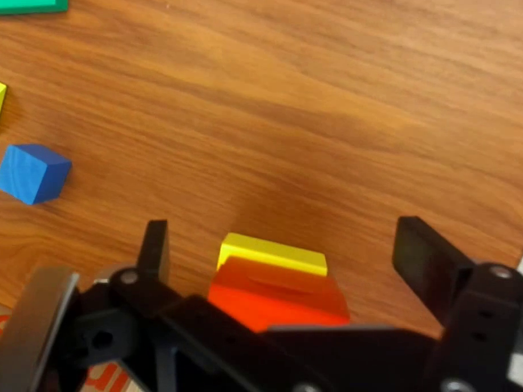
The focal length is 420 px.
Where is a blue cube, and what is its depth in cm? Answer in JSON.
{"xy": [33, 168], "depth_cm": 26.0}
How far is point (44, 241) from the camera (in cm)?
29.8
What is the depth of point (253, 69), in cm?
25.3
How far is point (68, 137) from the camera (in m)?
0.28
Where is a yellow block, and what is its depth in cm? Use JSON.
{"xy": [270, 253], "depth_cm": 23.9}
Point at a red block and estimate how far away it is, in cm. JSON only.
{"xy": [270, 295], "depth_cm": 17.9}
